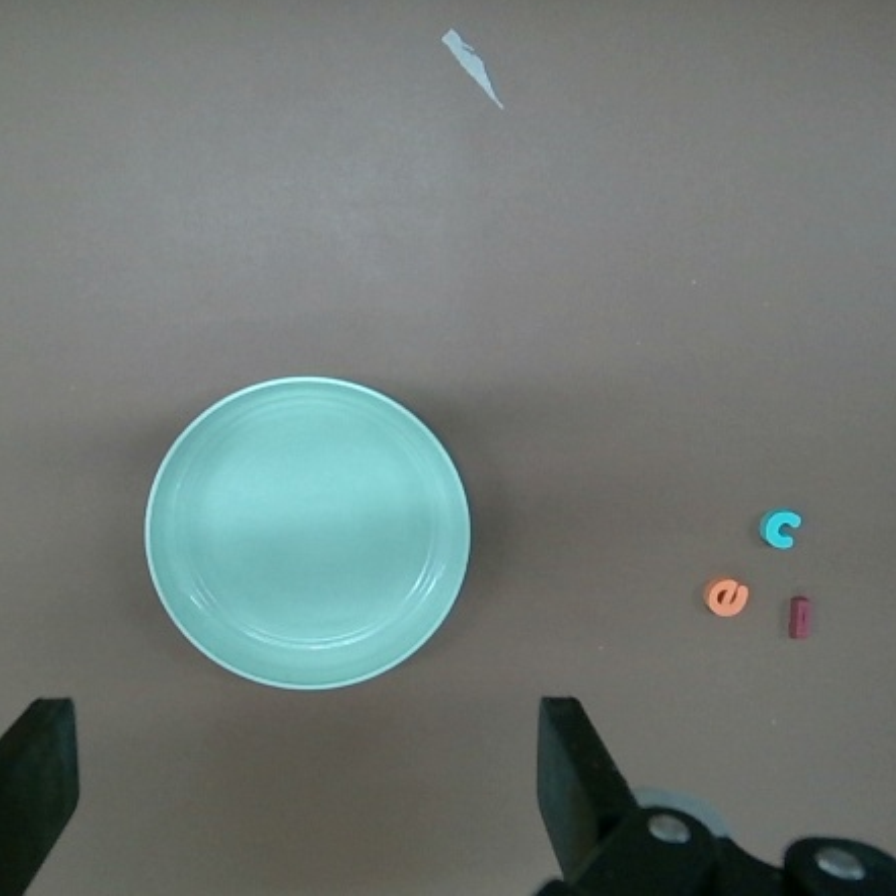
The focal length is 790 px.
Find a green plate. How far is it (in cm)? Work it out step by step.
Location: (309, 515)
Opposite edges: (146, 533), (469, 533)
Size in pixels = 469 − 146 = 323 px
Real size ≈ 19.7 cm
Depth = focal length × real size / size in pixels = 790 × 19.7 / 323 = 48.2 cm
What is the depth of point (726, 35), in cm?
46.1
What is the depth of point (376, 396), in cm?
47.0
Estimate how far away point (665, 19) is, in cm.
45.9
